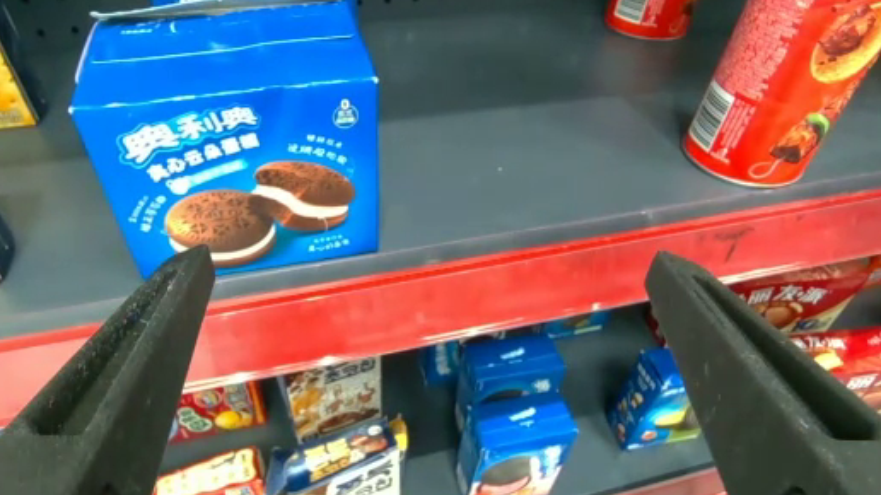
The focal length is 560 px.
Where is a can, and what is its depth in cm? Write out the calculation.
Position in the image: (816, 28)
Edges: (736, 27), (847, 99)
Span in pixels = sqrt((847 - 736)^2 + (99 - 27)^2) = 132 px
True span ≈ 6.6 cm
Depth = focal length * true span / span in pixels = 560 * 6.6 / 132 = 28.0 cm
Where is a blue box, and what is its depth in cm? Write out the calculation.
Position in the image: (224, 106)
Edges: (90, 154), (376, 116)
Span in pixels = sqrt((376 - 90)^2 + (154 - 116)^2) = 289 px
True span ≈ 10.8 cm
Depth = focal length * true span / span in pixels = 560 * 10.8 / 289 = 20.9 cm
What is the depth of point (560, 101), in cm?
37.7
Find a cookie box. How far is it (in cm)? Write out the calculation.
Position in the image: (519, 430)
Edges: (457, 461), (574, 437)
Span in pixels = sqrt((574 - 457)^2 + (461 - 437)^2) = 119 px
True span ≈ 12.1 cm
Depth = focal length * true span / span in pixels = 560 * 12.1 / 119 = 56.9 cm
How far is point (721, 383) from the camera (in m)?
0.098
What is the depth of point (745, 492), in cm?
9.1
